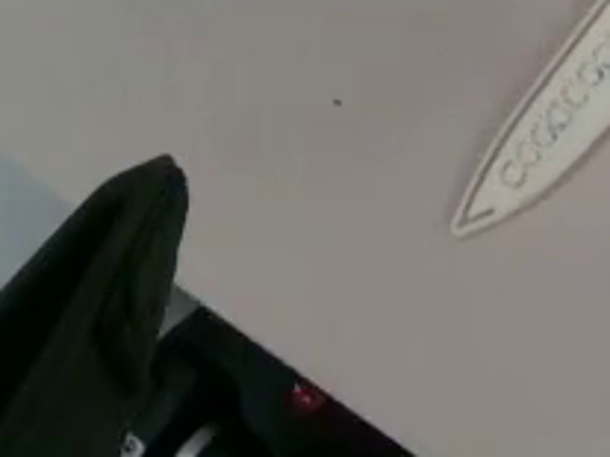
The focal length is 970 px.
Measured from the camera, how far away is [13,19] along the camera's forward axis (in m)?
0.322

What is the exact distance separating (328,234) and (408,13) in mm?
67

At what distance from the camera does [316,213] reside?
0.280 m

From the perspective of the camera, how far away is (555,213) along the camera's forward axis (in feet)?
0.834

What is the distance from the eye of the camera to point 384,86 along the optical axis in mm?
275

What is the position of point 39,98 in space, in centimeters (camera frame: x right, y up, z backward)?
(-8.0, 4.0, -31.6)

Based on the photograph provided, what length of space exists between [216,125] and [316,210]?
4.1 centimetres

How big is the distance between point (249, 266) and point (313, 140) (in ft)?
0.136

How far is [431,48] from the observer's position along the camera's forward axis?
0.270 m

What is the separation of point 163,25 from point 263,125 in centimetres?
4.6

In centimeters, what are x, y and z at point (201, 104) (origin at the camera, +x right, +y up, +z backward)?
(-3.0, 3.7, -29.6)

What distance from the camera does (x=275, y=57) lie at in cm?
28.8

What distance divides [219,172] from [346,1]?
6.2cm

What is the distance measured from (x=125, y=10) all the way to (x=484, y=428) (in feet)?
0.544

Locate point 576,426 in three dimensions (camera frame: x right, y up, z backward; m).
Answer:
(0.072, -0.053, -0.250)

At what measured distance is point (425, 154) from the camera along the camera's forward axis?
0.883 feet

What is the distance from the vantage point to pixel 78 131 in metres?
0.311

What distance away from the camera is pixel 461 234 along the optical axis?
0.264 meters
